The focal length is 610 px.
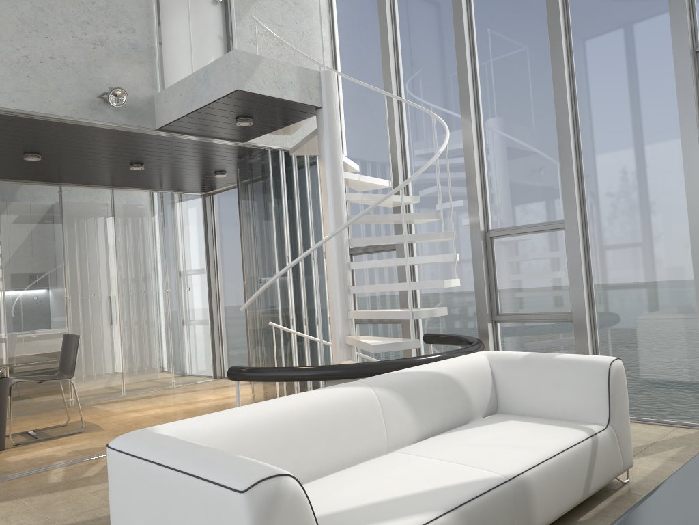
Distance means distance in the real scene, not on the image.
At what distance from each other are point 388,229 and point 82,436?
359cm

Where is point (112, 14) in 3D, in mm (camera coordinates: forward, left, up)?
(5124, 2002, 2095)

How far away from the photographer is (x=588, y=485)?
296 cm

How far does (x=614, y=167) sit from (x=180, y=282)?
5825 mm

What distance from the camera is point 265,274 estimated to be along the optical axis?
636 cm

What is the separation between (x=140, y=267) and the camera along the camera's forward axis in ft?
26.3

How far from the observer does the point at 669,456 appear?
3.79m

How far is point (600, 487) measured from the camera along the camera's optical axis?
3.06m

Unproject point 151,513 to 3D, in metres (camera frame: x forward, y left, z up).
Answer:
(1.97, 0.64, -0.82)

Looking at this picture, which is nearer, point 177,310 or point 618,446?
point 618,446

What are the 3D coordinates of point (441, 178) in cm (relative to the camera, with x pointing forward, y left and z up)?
(594, -91, 83)

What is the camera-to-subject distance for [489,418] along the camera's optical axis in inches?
138

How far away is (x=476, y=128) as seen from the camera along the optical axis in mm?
5595

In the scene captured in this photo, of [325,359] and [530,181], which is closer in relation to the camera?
[530,181]

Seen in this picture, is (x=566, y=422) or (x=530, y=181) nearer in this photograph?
(x=566, y=422)

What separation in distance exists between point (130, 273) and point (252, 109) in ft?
12.8

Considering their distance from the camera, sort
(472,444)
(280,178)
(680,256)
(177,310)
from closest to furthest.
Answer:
(472,444), (680,256), (280,178), (177,310)

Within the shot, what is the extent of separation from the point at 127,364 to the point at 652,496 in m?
6.93

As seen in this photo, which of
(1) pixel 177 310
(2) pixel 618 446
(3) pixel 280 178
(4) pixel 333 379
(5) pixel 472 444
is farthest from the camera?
(1) pixel 177 310

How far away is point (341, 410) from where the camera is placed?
2836 millimetres

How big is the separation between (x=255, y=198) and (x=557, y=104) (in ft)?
10.4

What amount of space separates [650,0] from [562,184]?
1.49m

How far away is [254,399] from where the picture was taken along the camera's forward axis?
6.61m
